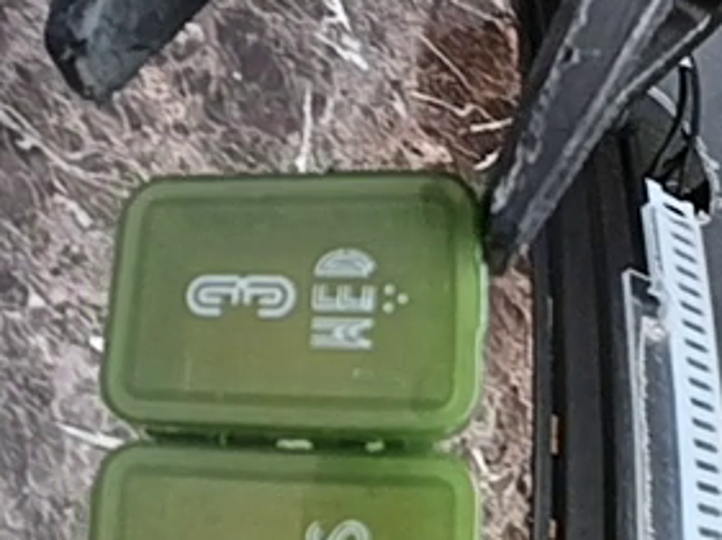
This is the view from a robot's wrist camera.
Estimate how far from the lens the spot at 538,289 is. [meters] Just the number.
0.387

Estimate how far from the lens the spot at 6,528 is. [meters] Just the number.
0.230

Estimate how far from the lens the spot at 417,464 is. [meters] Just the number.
0.087

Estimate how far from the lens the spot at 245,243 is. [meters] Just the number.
0.092

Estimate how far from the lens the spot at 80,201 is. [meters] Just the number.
0.290

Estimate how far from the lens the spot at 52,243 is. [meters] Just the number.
0.278

